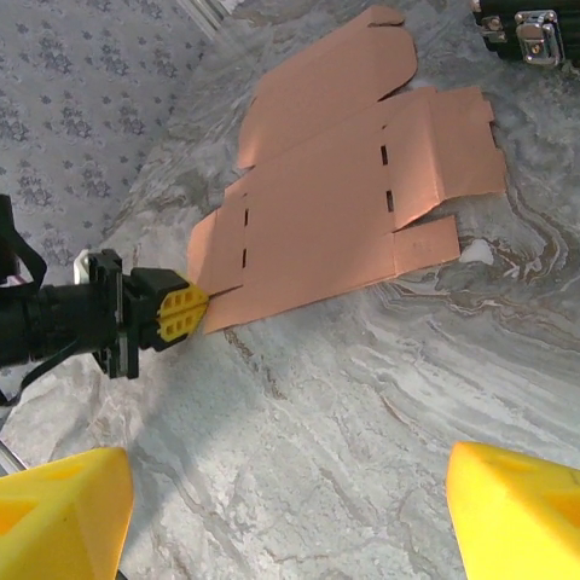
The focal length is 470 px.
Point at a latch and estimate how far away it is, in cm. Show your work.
Location: (539, 35)
Opposite edges: (518, 41), (560, 36)
Size in pixels = sqrt((560 - 518)**2 + (41 - 36)**2) = 42 px
Real size ~ 2.6 cm
Depth = focal length * real size / size in pixels = 470 * 2.6 / 42 = 29.1 cm
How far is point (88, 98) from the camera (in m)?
0.673
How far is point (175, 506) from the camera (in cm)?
35.6
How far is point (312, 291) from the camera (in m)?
0.370
